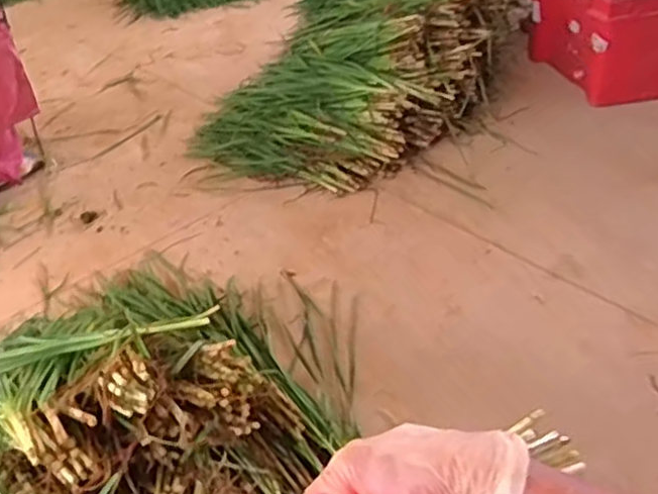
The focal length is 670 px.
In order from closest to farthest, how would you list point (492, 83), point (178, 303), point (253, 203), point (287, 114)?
point (178, 303)
point (253, 203)
point (287, 114)
point (492, 83)

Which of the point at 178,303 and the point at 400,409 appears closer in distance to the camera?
the point at 400,409

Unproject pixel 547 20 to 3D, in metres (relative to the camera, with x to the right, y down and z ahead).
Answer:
(0.642, -0.675, 2.066)

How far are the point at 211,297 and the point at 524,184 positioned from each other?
0.809 meters

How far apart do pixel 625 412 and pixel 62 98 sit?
1749 mm

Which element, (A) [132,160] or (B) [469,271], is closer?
(B) [469,271]

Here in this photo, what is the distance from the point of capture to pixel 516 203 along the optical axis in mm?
1579

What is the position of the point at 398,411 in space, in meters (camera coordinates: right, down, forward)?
(0.106, 0.262, 1.116)

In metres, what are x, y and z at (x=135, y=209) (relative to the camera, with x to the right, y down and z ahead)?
(-0.453, -0.087, 1.524)

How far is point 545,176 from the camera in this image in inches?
66.99

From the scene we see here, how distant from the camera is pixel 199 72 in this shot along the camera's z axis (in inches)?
82.35

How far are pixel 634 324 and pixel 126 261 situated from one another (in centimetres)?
100.1

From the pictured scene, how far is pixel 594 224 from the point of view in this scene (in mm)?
1540

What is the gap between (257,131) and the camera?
171.5cm

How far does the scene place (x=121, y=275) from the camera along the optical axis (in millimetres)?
1354

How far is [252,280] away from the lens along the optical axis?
1.341 meters

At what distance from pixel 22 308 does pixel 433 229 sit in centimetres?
87.1

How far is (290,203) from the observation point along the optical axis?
156.1 centimetres

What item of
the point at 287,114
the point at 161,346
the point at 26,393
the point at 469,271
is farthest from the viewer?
the point at 287,114

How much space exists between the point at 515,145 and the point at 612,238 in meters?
0.388

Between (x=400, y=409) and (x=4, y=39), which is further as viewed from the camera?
(x=4, y=39)

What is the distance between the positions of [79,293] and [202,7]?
1.765 m

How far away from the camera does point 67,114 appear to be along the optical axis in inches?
76.86
